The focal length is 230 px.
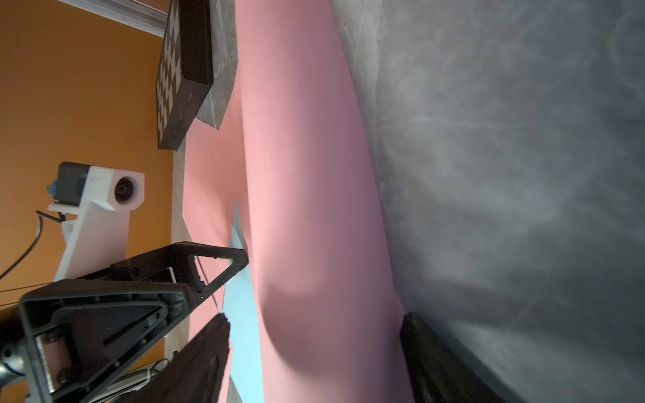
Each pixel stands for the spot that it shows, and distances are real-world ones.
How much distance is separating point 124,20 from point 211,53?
0.386 metres

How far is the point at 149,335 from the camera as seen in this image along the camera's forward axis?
133mm

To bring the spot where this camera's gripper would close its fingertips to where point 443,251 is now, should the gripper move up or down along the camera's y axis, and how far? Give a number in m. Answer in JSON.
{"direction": "up", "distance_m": 0.031}

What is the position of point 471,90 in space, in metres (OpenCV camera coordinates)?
(0.057, -0.036, 0.082)

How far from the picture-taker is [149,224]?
66.0 centimetres

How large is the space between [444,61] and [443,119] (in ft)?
0.069

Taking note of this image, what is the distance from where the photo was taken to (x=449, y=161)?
88 millimetres

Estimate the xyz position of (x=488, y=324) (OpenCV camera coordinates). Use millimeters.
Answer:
(61, 42, 79)

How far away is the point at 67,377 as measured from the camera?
12.1 cm

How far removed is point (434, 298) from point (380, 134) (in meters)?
0.072

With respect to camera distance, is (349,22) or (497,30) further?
(349,22)

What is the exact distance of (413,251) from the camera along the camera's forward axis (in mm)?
99

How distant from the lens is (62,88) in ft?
1.593

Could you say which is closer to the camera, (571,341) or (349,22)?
(571,341)

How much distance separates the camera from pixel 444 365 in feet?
0.218

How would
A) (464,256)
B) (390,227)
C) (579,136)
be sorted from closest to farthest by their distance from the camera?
(579,136) → (464,256) → (390,227)

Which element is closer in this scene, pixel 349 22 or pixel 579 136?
pixel 579 136

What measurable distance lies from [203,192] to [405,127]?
34.9cm

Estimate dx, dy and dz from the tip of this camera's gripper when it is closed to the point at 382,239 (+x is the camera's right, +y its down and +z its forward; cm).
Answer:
(3.0, -3.2, 1.0)

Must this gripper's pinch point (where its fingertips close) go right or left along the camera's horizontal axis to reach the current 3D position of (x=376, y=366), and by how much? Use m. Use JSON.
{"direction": "right", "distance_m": 0.024}

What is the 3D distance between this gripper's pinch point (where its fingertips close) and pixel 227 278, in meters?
0.166

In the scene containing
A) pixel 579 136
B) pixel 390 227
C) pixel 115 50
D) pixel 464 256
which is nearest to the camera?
pixel 579 136

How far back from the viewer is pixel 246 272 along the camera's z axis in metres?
0.238

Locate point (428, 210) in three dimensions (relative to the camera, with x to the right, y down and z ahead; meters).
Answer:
(0.047, 0.005, 0.094)

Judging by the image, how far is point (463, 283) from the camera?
0.277 feet

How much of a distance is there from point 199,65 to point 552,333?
1.281 feet
